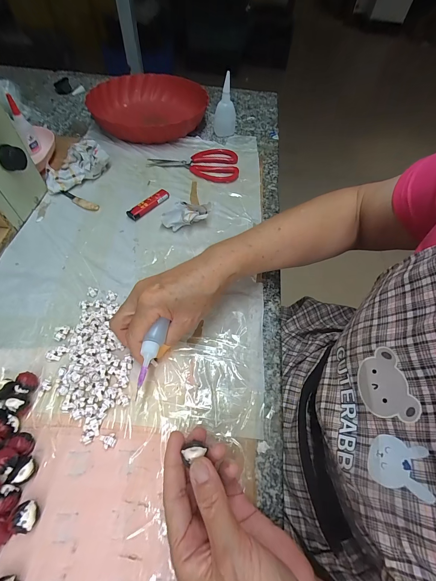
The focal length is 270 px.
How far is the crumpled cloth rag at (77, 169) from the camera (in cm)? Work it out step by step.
Endpoints: (49, 192), (100, 147)
Physical span ≈ 11.8 cm
Apparent span = sqrt((100 - 49)^2 + (192 - 147)^2) = 68 px
Depth = focal length * physical span / apparent span = 270 * 11.8 / 68 = 46.9 cm
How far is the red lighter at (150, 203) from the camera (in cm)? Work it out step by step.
Endpoints: (129, 218), (167, 192)
Physical span ≈ 7.4 cm
Apparent span = sqrt((167 - 129)^2 + (218 - 192)^2) = 46 px
Depth = focal length * physical span / apparent span = 270 * 7.4 / 46 = 43.4 cm
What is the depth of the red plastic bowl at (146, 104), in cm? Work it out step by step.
Endpoints: (85, 103), (208, 103)
Physical span ≈ 27.3 cm
Apparent span = 208 - 85 = 123 px
Depth = focal length * physical span / apparent span = 270 * 27.3 / 123 = 59.9 cm
